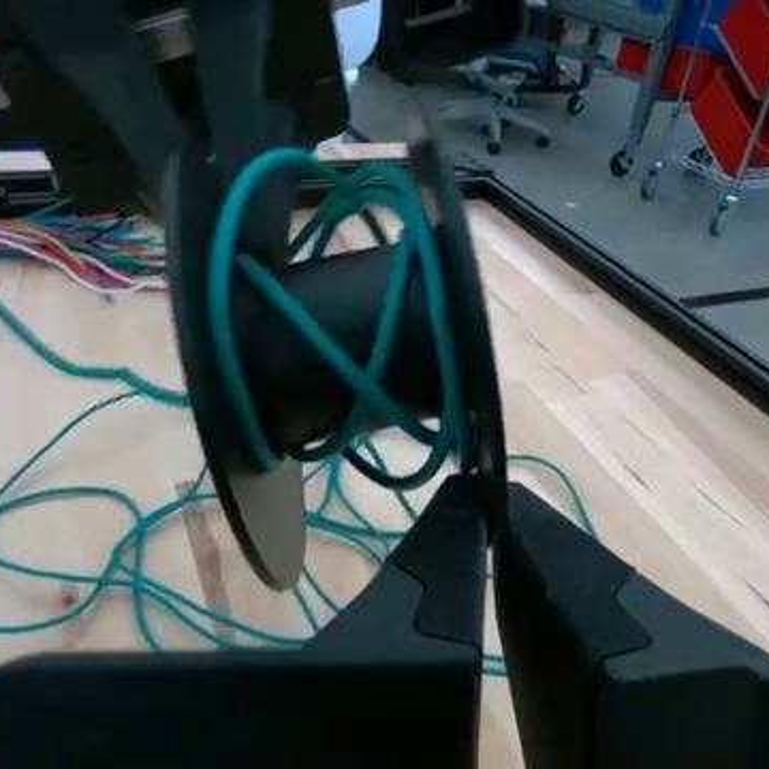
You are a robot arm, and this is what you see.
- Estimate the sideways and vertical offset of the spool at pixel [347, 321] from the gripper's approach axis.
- 0.023 metres to the left, 0.026 metres up
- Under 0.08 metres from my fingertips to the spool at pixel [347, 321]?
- yes
